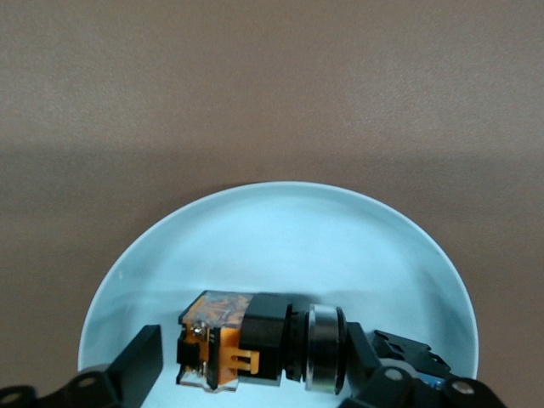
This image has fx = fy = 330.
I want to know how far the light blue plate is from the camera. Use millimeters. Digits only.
158

